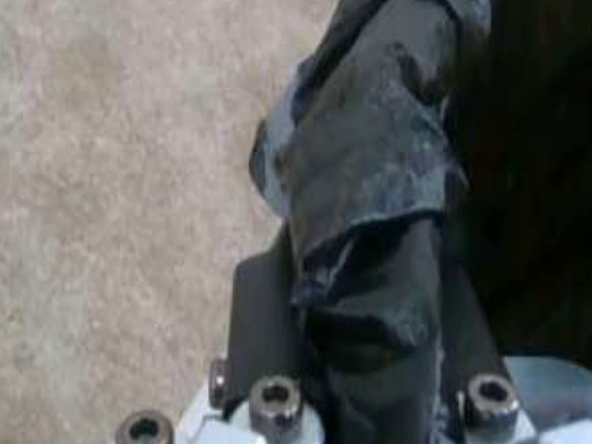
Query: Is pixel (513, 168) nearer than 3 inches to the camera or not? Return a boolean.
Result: False
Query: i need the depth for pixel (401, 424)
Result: 93 millimeters
